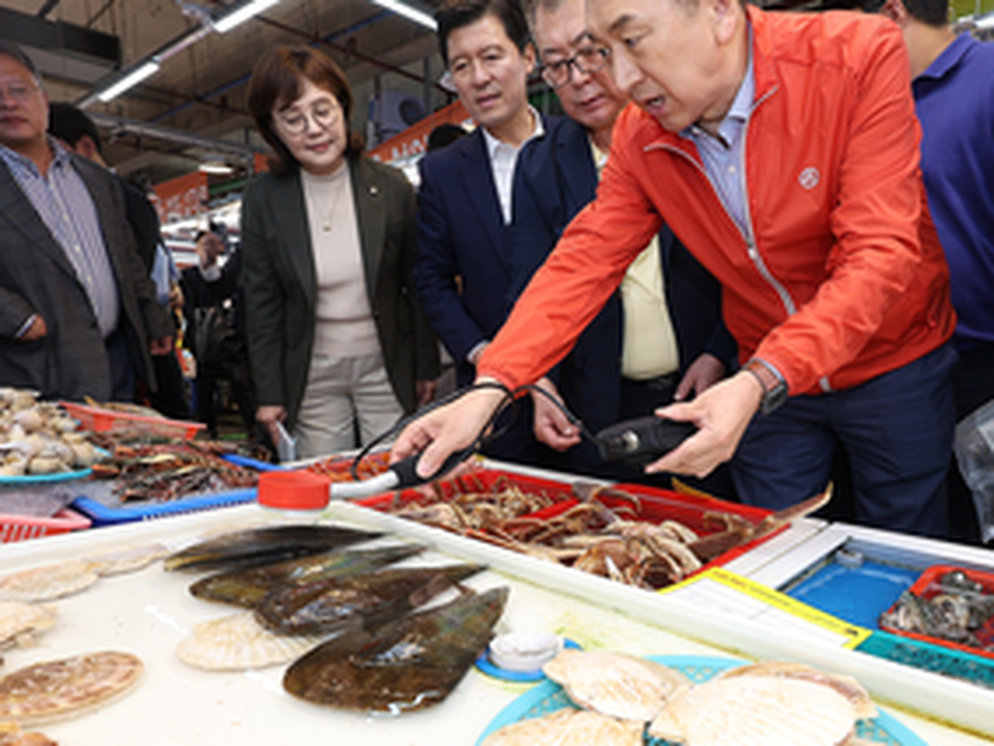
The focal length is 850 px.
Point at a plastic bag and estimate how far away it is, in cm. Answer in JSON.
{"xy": [992, 467], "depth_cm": 136.8}
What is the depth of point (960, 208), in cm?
166.1
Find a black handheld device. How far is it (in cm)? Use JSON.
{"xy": [642, 439], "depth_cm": 101.0}
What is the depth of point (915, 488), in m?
1.406
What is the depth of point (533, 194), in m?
1.994
